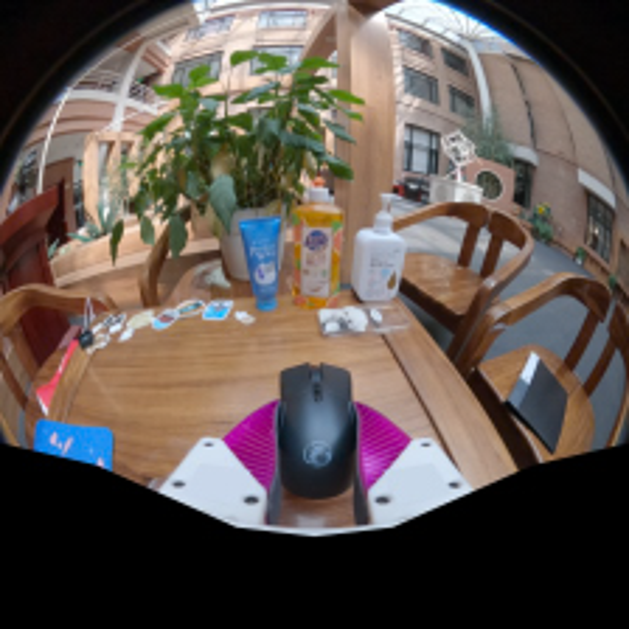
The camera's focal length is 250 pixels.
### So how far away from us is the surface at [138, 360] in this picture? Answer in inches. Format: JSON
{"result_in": 12.1}

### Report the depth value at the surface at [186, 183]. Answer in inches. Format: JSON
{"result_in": 22.9}

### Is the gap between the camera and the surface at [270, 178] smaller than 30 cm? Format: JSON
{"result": false}

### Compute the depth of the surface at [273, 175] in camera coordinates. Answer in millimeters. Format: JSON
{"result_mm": 691}

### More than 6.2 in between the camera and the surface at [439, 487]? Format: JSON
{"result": false}

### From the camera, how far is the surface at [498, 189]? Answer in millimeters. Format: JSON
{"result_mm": 5089}

